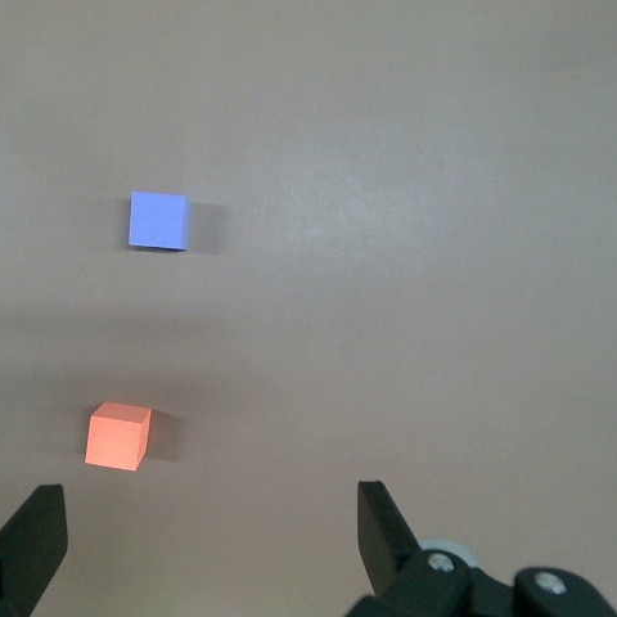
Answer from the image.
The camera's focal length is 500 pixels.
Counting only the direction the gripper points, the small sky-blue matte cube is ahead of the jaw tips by 41 cm.
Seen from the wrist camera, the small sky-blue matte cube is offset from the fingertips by 8 cm left.
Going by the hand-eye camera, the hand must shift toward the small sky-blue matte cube up.
